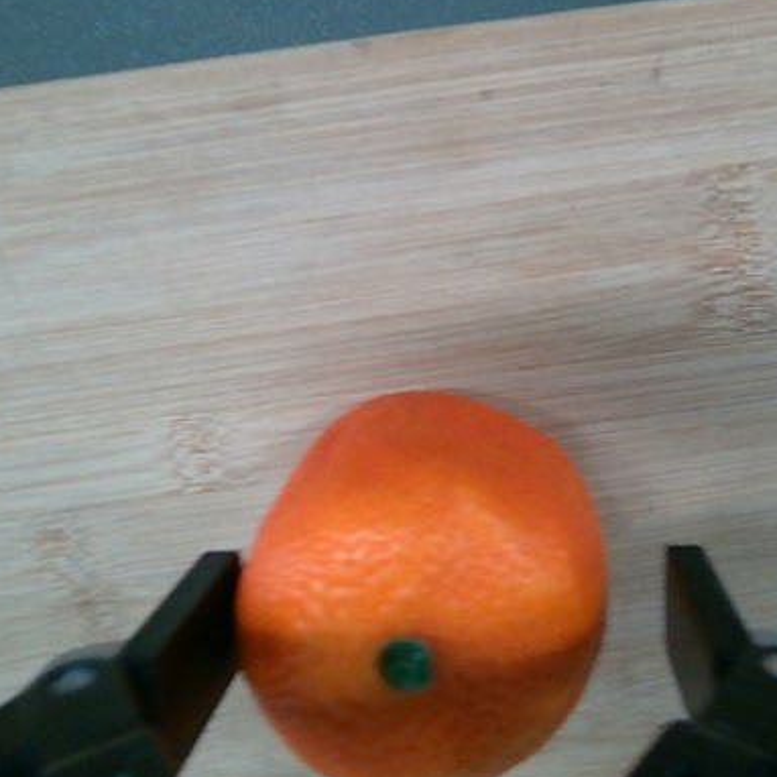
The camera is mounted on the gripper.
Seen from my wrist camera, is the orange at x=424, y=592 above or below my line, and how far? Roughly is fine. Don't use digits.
Up by twenty-two millimetres.
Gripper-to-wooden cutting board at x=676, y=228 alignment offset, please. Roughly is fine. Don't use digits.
Right by forty-six millimetres, up by seventy-eight millimetres.
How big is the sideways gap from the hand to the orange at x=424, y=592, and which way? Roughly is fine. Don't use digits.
Left by three millimetres.
